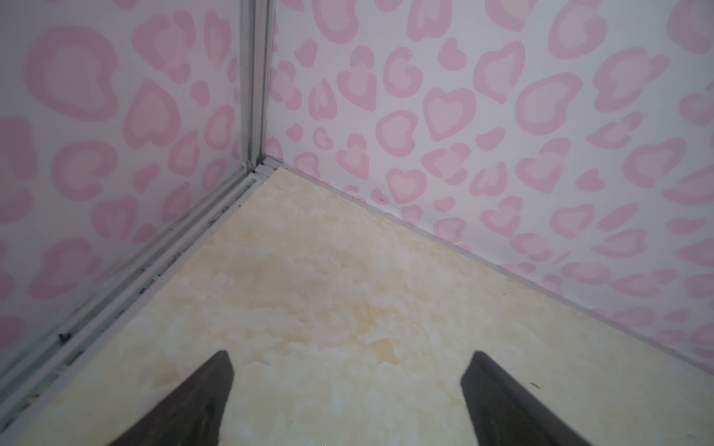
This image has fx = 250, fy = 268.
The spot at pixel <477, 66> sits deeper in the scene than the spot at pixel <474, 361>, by 24.1 cm.
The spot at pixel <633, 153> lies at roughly 33.2 cm from the camera.
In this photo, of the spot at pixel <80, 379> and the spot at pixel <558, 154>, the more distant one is the spot at pixel <558, 154>.
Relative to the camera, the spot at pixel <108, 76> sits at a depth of 23.1 cm.
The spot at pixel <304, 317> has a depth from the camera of 30.5 cm.
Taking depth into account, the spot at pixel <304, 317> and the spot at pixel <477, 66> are 37.6 cm apart.
